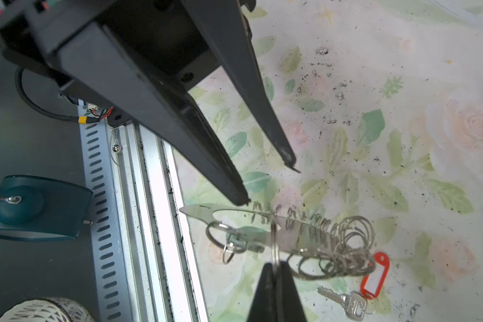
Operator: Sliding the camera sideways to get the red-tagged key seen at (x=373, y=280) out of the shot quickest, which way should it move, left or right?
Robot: left
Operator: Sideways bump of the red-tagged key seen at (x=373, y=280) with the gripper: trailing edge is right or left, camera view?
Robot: left
